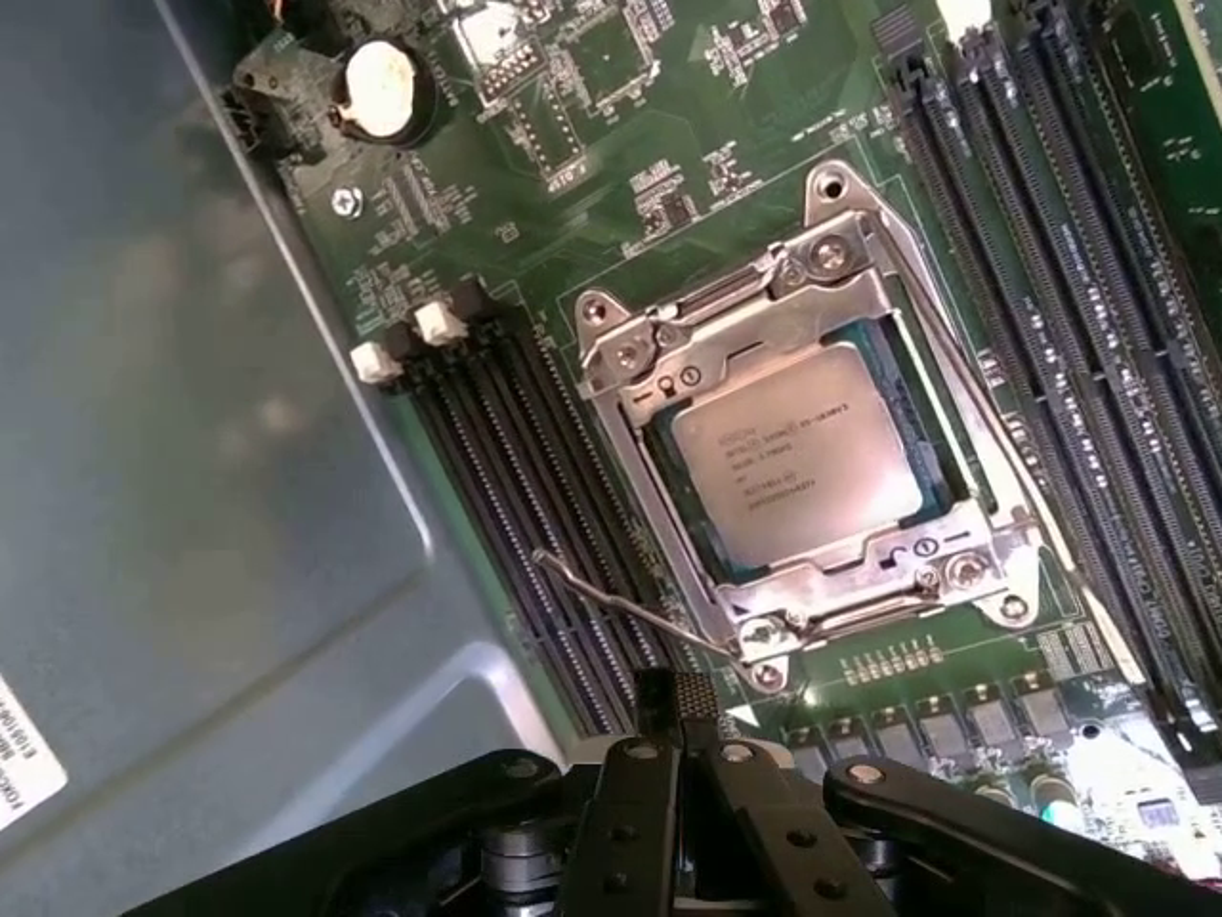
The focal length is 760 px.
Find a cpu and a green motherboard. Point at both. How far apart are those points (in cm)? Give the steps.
Cpu: at (791, 461), depth: about 15.6 cm
Green motherboard: at (629, 117), depth: about 15.7 cm
Difference across the image: about 7.9 cm
Depth difference = 15.7 - 15.6 = 0.1 cm
Straight-line distance = sqrt(difference across the image^2 + depth difference^2) = sqrt(7.9^2 + 0.1^2) = 7.9 cm
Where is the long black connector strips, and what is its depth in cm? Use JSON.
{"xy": [506, 469], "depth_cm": 18.3}
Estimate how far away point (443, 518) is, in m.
0.193
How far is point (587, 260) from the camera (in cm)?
16.8
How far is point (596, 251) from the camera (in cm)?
16.7
